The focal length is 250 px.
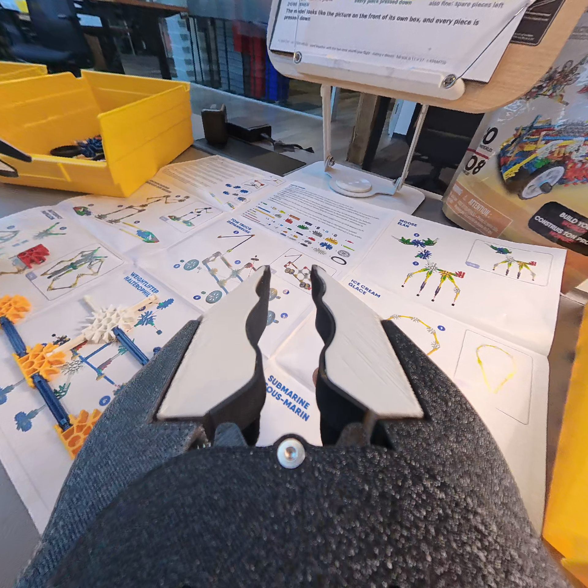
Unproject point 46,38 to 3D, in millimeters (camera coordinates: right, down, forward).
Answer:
(-2431, -2509, 2422)

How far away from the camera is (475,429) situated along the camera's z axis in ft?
0.197

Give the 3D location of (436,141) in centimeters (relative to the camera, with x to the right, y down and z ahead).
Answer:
(94.4, -100.9, 163.4)

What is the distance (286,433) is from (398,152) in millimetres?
3405

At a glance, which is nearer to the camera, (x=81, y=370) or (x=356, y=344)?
(x=356, y=344)

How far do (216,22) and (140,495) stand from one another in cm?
606.7

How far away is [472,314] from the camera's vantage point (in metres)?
0.242

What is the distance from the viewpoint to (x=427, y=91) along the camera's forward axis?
26.8 cm

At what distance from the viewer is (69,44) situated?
2.411m

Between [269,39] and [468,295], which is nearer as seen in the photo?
[468,295]

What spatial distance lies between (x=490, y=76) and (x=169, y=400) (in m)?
0.377

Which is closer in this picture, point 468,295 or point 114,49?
point 468,295

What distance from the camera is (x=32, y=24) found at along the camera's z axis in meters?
2.376

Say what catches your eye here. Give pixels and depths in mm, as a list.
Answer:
- toy set box (525,165): 290 mm
- small red connector (33,254): 258 mm
- white document stand (356,184): 427 mm
- black block (216,124): 529 mm

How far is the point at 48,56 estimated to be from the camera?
91.39 inches

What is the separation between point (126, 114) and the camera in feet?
1.075

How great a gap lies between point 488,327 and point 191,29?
20.993 ft

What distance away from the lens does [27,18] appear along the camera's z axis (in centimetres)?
257.9
